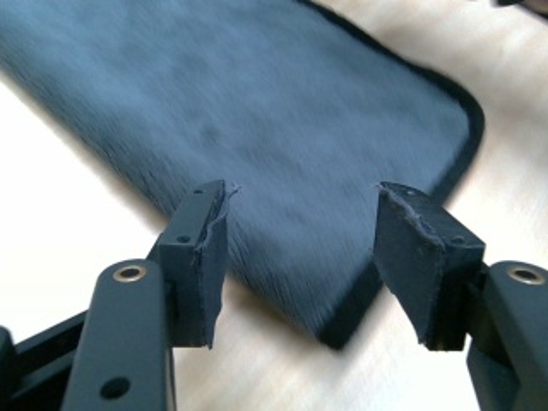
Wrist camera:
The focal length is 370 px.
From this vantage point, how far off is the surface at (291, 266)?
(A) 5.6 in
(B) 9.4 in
A
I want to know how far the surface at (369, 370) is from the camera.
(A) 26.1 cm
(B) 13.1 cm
B
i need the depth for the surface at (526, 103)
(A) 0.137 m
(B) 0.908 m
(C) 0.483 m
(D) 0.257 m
D
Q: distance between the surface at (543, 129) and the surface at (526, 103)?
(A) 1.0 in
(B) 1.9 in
A
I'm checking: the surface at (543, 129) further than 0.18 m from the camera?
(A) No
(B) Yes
B
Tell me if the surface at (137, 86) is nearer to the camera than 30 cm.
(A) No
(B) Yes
B
